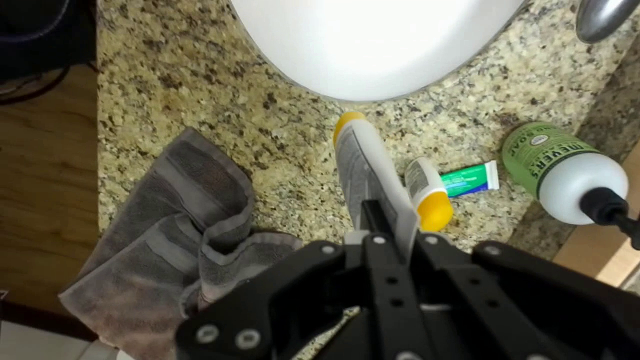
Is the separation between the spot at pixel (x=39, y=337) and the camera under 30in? No.
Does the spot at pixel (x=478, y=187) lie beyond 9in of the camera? Yes.
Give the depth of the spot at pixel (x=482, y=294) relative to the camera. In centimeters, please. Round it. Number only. 9
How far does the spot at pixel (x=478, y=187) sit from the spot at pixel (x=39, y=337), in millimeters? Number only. 2199
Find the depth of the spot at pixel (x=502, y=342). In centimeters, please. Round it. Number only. 7
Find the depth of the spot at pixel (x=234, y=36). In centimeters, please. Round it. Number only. 40
